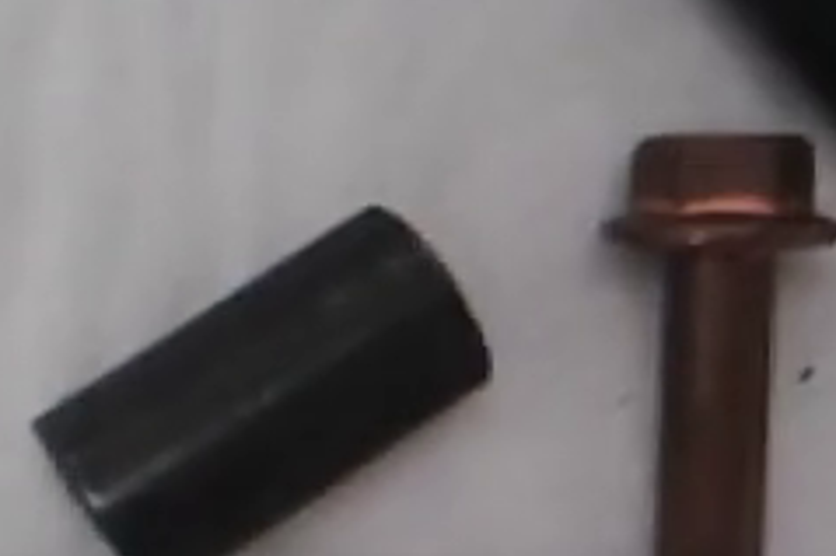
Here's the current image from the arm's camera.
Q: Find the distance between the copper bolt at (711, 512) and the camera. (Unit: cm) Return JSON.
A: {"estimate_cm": 15.4}
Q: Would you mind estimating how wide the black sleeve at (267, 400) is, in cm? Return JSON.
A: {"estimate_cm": 1.7}
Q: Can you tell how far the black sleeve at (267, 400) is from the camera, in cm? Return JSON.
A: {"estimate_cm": 13.6}
